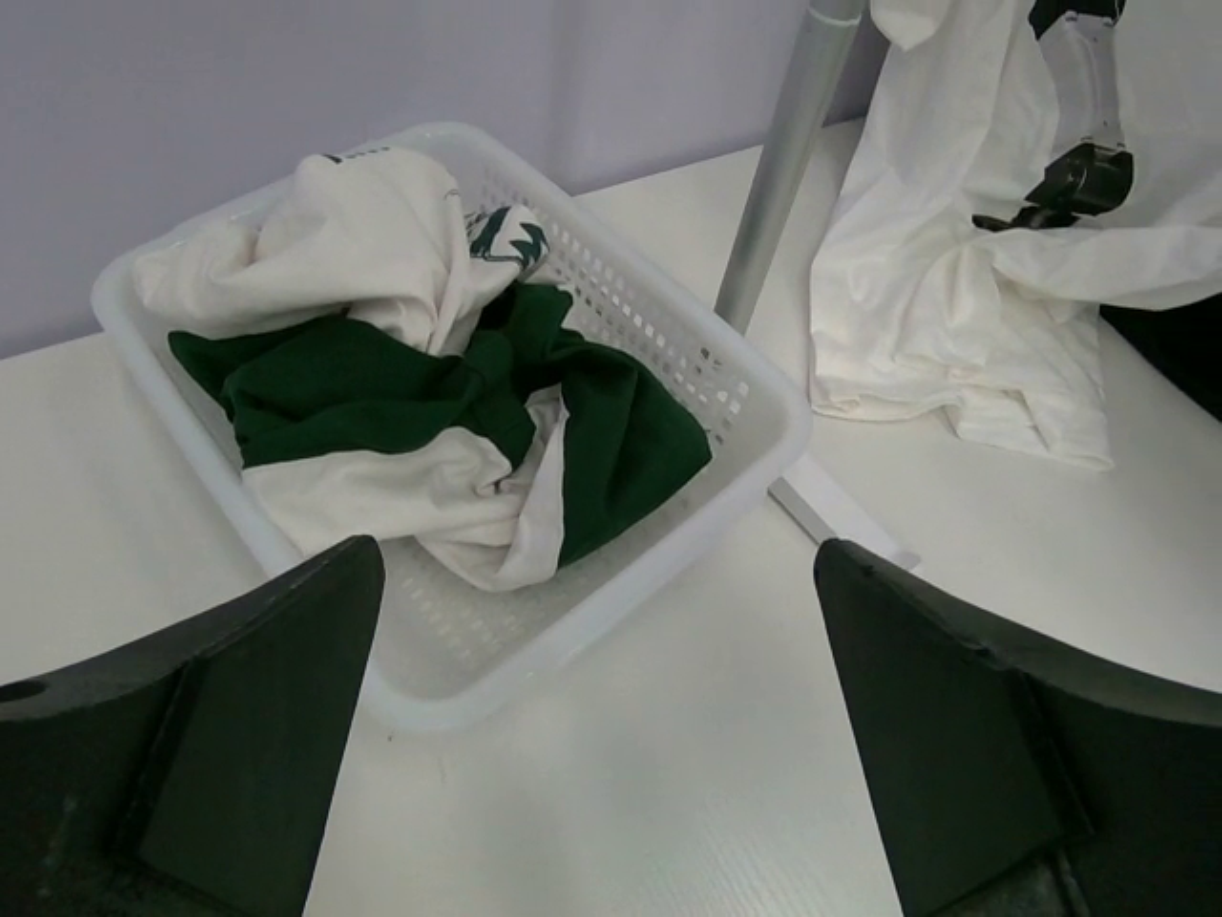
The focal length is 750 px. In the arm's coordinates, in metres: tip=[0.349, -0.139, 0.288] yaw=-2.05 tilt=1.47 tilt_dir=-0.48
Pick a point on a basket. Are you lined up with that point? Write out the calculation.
Basket: at (461, 648)
Going straight down, the gripper lands at: (586, 810)
Offset right in the image ~ -0.071 m
Offset up in the image ~ 0.081 m
Image right, in the arm's axes = (cos(yaw), sin(yaw)) = (cos(-2.05), sin(-2.05)) = (-0.461, -0.887)
Image up, in the arm's axes = (-sin(yaw), cos(yaw)) = (0.887, -0.461)
Move = offset right * image right + offset up * image up = -0.071 * (-0.461, -0.887) + 0.081 * (0.887, -0.461) = (0.105, 0.026) m
New position = tip + move = (0.349, -0.139) + (0.105, 0.026) = (0.454, -0.113) m
Distance to move = sqrt(0.105**2 + 0.026**2) = 0.108 m
Lined up (within 0.02 m)? 0.108 >= 0.02, so no
